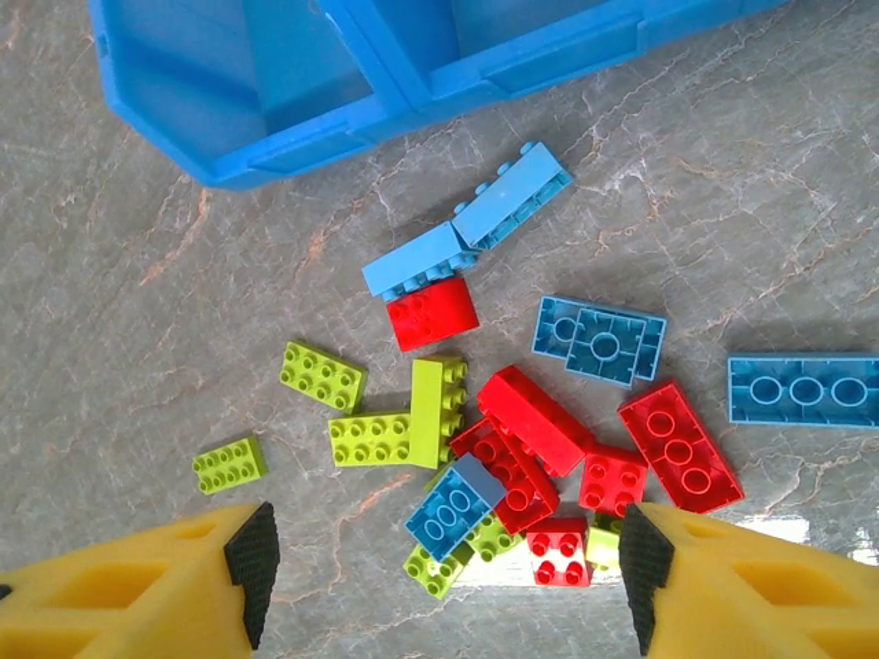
- For which would a laser rangefinder at the camera measure a shorter light flight time: the blue brick at 822,390 or the yellow-green lego at 331,380?
= the blue brick
- If you're looking at the yellow-green lego at 331,380 in the image and want to look at the blue brick at 822,390 next, which way do you shift your gaze, right or left?
= right
- If you're looking at the yellow-green lego at 331,380 in the image and want to look at the blue brick at 822,390 next, which way do you shift your gaze, right or left?
= right
- If a ripple spread out evenly in all directions from the camera, which object would it pass second, the blue brick at 822,390 or the yellow-green lego at 331,380?
= the yellow-green lego
